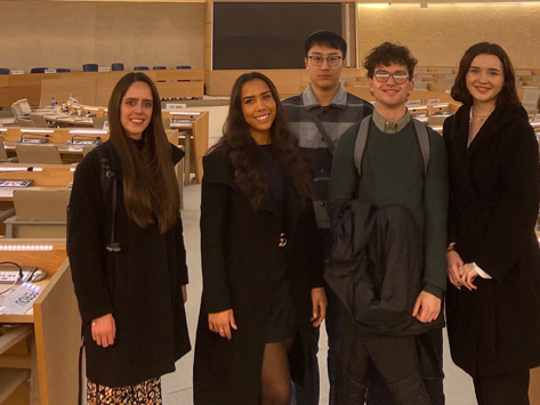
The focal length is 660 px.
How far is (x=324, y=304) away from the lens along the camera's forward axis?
226 centimetres

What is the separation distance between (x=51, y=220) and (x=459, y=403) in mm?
2781

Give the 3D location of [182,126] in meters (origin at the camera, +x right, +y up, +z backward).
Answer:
(-1.15, 1.01, -8.74)

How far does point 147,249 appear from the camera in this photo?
2.17m

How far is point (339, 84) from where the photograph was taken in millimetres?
2617

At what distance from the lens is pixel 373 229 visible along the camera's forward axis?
203 centimetres

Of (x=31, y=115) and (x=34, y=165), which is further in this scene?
(x=31, y=115)

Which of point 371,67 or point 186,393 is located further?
point 186,393

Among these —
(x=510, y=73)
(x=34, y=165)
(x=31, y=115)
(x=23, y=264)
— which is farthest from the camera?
(x=31, y=115)

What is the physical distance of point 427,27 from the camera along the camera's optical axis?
68.5 feet

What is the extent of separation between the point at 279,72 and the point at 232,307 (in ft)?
51.3

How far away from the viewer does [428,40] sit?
20986 mm

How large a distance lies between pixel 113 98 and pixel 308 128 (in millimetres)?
777

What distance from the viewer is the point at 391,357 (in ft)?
6.89

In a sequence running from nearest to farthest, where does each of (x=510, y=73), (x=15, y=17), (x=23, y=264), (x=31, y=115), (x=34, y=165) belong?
(x=510, y=73), (x=23, y=264), (x=34, y=165), (x=31, y=115), (x=15, y=17)

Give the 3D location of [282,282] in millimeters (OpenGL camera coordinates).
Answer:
(42, -266, -2193)

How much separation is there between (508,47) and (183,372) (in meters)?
19.7

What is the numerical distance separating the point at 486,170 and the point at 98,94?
47.8 ft

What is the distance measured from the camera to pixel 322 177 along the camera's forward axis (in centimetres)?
253

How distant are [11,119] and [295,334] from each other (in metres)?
14.5

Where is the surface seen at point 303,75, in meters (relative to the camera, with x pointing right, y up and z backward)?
(0.87, 3.32, -17.18)

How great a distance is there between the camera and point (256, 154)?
7.05 ft

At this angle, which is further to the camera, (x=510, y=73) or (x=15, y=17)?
(x=15, y=17)
